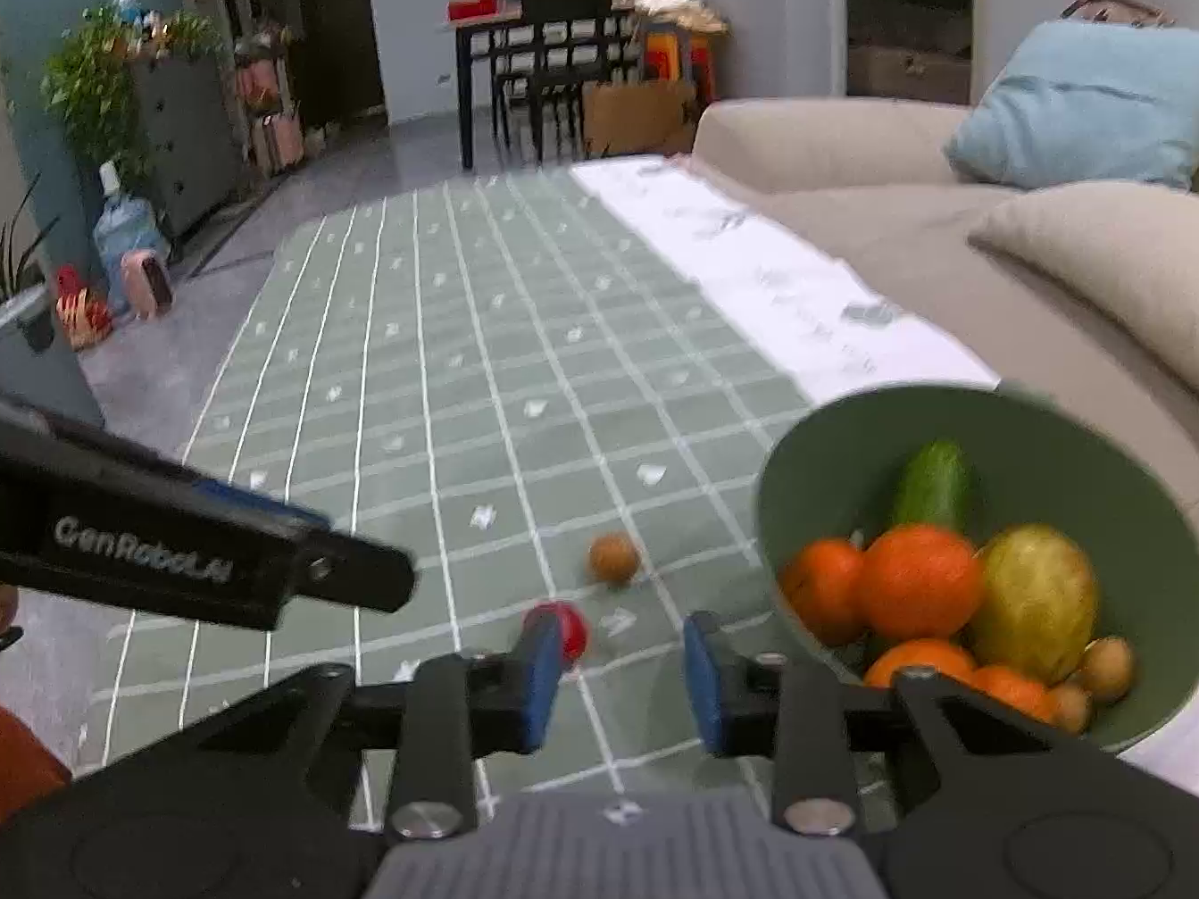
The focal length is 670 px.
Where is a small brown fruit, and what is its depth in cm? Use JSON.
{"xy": [612, 556], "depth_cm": 30.1}
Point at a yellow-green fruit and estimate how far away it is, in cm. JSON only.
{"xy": [1036, 599], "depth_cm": 21.3}
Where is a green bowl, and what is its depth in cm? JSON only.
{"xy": [1171, 527], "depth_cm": 20.9}
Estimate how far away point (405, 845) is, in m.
0.051
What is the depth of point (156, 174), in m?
2.077
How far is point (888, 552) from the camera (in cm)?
21.3
